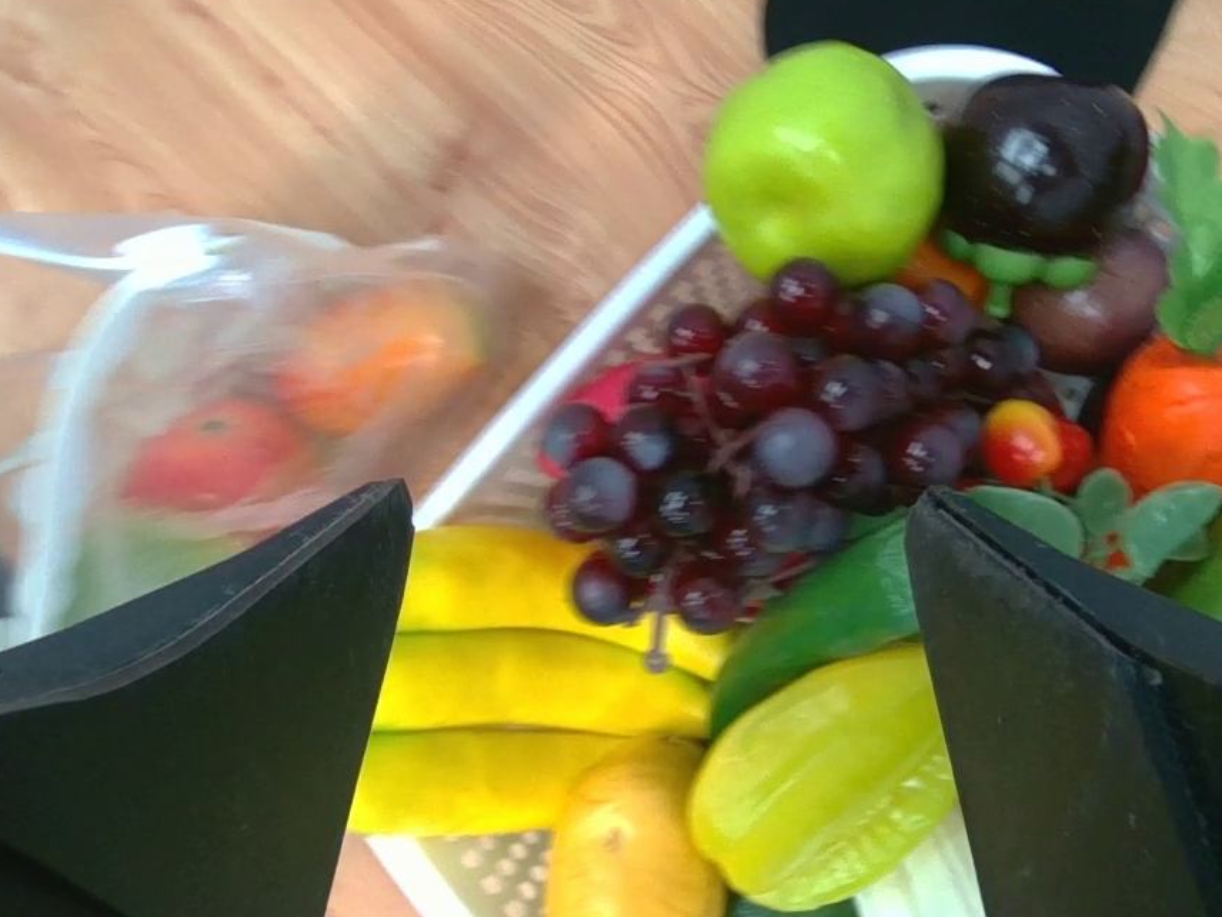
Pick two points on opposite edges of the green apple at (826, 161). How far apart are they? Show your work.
Real size ≈ 6.8 cm
Opposite edges: (705, 153), (942, 169)
Size in pixels = √((942 - 705)² + (169 - 153)²) = 238 px
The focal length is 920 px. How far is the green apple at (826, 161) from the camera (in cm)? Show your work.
Depth = focal length · real size / size in pixels = 920 · 6.8 / 238 = 26.3 cm
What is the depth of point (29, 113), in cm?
45.5
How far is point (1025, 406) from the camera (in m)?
0.268
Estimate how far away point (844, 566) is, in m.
0.250
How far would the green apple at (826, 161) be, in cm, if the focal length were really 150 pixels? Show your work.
Depth = focal length · real size / size in pixels = 150 · 6.8 / 238 = 4.3 cm
